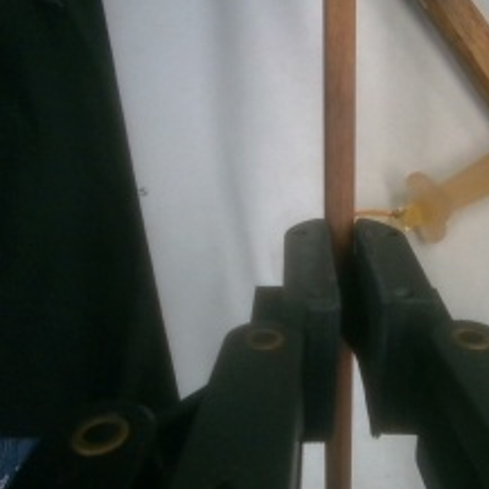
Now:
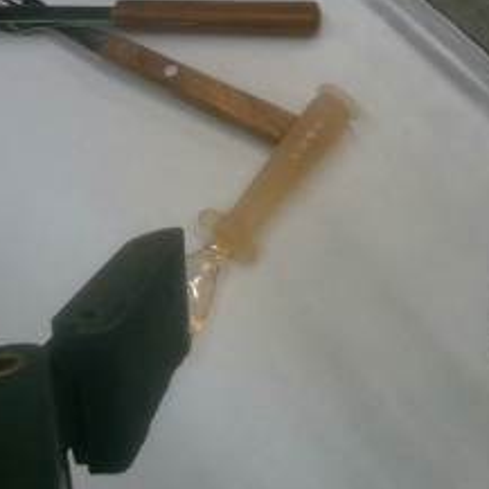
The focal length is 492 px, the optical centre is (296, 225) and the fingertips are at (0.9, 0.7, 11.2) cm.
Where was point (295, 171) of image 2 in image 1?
out of view
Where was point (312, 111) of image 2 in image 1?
out of view
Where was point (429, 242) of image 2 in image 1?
out of view
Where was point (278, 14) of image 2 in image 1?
out of view
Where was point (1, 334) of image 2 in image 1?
[156, 194]
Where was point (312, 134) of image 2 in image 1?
out of view
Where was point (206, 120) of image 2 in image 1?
[447, 58]
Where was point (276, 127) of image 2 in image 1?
out of view
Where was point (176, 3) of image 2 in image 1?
out of view
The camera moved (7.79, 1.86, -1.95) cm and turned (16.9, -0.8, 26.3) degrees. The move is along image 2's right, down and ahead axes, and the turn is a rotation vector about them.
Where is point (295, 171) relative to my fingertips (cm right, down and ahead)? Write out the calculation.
In image 1: out of view, so can't triangulate
Depth by eye ~ 19.3 cm
Right of the camera = (x - centre x) * depth / focal length = (295 - 296) * 19.3 / 492 = 0.0 cm
Down from the camera = (y - centre y) * depth / focal length = (171 - 225) * 19.3 / 492 = -2.1 cm
From the fingertips = (right, down, depth) - fingertips = (0.0, -2.1, 19.3) - (0.9, 0.7, 11.2) = (-0.9, -2.8, 8.1) cm
Between the fingers? no
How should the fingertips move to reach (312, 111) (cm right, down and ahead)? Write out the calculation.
In image 1: out of view, so can't triangulate
Depth by eye ~ 20.1 cm
Right of the camera = (x - centre x) * depth / focal length = (312 - 296) * 20.1 / 492 = 0.7 cm
Down from the camera = (y - centre y) * depth / focal length = (111 - 225) * 20.1 / 492 = -4.7 cm
From the fingertips = (right, down, depth) - fingertips = (0.7, -4.7, 20.1) - (0.9, 0.7, 11.2) = (-0.2, -5.4, 8.9) cm
Between the fingers? no
